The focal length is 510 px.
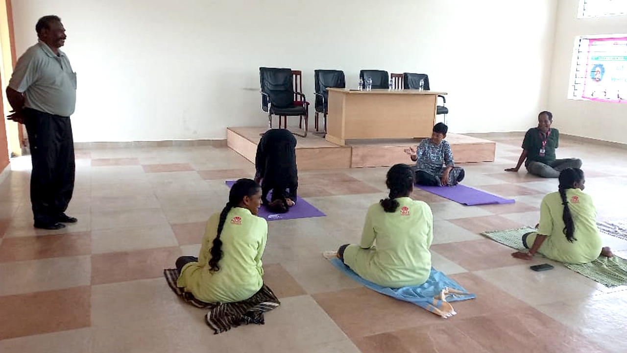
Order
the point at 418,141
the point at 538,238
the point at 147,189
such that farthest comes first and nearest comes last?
the point at 418,141 → the point at 147,189 → the point at 538,238

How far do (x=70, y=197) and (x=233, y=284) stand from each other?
229 centimetres

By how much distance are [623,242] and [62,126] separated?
4763 mm

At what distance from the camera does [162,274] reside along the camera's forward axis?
134 inches

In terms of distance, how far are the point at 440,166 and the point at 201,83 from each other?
4.41 metres

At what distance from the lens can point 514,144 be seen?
10039mm

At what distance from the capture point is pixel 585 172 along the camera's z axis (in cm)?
739

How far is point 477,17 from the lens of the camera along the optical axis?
10.4 m

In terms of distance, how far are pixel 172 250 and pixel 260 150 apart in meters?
1.51

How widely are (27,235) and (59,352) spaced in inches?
77.7

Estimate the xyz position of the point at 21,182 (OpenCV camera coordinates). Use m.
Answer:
(-3.32, 0.07, 5.81)

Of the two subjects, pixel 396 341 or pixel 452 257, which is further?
pixel 452 257

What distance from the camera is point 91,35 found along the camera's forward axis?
787 cm

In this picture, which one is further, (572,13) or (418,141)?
(572,13)

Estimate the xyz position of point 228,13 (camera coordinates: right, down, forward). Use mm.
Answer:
(-1429, -2714, 8539)

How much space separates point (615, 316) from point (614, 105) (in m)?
8.37

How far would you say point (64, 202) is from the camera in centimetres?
433

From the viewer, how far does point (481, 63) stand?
10.7 m

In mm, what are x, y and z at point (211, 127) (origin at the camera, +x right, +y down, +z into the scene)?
(-1774, -847, 8875)

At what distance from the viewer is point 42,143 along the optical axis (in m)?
4.00

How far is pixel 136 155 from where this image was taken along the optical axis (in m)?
7.80

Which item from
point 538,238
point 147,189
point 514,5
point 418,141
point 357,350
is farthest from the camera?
point 514,5
